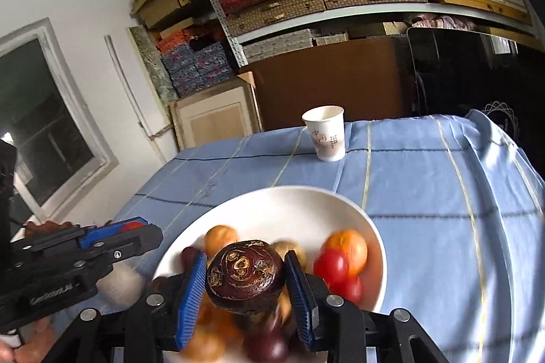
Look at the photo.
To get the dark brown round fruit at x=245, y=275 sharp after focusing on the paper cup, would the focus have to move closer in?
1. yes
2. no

1. yes

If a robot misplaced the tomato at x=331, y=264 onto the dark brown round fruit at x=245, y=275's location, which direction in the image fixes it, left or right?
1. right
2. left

1. right

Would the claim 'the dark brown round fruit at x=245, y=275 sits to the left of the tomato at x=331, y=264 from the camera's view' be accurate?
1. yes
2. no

1. yes

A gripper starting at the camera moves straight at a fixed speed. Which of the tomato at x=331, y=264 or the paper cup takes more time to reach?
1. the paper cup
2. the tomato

1. the paper cup

